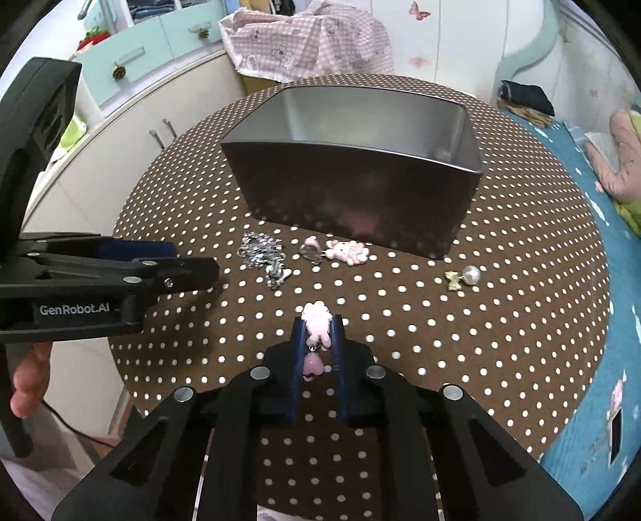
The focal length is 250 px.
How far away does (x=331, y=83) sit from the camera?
0.339m

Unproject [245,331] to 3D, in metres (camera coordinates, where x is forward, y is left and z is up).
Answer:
(0.137, 0.041, -0.037)

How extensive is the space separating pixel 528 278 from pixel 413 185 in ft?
0.373

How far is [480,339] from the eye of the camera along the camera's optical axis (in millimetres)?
113

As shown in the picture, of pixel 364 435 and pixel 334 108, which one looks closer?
pixel 364 435

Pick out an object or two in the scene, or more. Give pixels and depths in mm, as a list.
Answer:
- pearl earring (464, 278): 128 mm
- small pink bunny pendant (316, 322): 126 mm
- pink heart (313, 365): 120 mm
- pink charm (346, 252): 147 mm
- grey tin (353, 188): 121 mm

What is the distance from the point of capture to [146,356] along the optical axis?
134mm

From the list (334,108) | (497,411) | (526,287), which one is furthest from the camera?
(334,108)

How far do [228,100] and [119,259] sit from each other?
1.081 meters

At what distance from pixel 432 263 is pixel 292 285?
87 mm

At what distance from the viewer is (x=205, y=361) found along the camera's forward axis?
0.130 m

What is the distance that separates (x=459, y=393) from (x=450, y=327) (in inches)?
2.65

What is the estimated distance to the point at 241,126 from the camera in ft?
0.459

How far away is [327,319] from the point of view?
12.7 centimetres

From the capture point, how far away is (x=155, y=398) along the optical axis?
0.386 feet

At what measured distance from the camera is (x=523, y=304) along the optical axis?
11.7 centimetres

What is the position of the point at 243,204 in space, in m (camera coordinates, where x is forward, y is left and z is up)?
(0.194, 0.060, 0.051)

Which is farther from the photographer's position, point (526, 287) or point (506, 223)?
point (506, 223)
